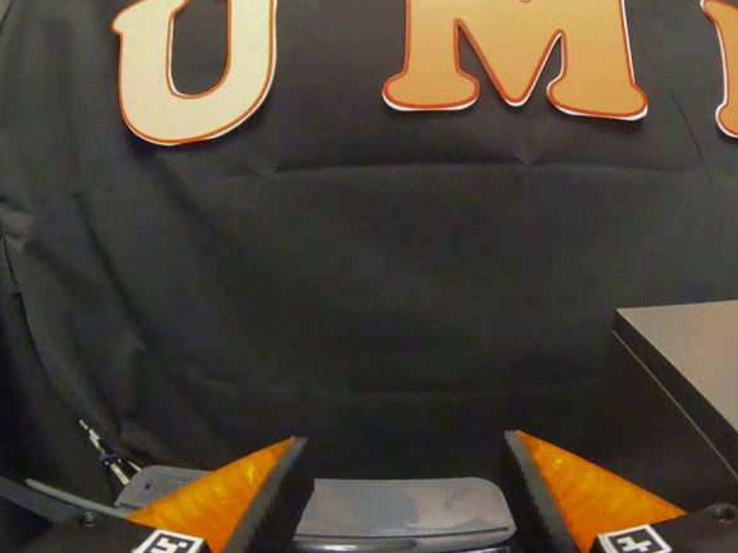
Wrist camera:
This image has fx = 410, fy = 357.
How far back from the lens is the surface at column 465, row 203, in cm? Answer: 48.2 cm.
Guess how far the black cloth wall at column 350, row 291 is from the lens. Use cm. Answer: 52.5 cm.
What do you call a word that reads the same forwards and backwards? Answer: A palindrome.
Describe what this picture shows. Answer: A gripper with two orange fingers points toward a black cloth backdrop with large tan and orange letters on it, with a grey-topped dark object at the right and a shiny grey surface below.
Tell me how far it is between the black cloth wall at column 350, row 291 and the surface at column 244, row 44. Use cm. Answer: 41.6 cm.
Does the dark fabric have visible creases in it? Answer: Yes, it has creases.
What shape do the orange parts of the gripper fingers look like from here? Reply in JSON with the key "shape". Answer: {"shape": "triangular"}
